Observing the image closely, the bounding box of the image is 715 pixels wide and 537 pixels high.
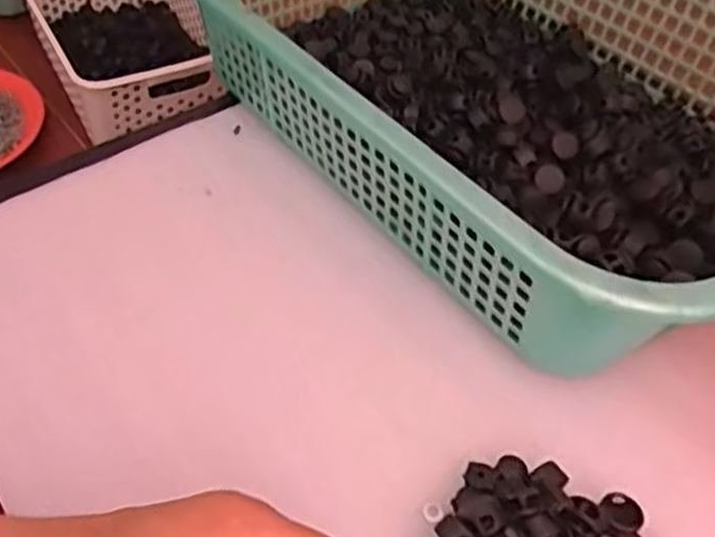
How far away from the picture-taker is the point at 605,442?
38.8 centimetres

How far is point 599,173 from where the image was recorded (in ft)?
1.513

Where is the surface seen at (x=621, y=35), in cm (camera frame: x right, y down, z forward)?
(18.0, -16.6, 58.0)

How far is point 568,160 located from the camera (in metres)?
0.488

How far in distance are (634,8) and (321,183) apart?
260mm

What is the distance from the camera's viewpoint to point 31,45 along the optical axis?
93.7 cm

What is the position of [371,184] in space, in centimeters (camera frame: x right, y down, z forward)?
(0.5, -4.7, 43.3)

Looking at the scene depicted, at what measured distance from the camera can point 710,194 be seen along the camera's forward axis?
0.499 meters

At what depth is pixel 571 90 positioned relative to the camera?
1.724 ft

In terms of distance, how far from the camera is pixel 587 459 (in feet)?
1.241

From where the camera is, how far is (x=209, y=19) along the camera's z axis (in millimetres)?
484

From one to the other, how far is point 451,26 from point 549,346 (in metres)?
0.301

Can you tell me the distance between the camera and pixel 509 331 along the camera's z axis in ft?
1.319

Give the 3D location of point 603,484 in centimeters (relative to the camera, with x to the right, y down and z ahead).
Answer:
(10.2, 9.1, 37.1)
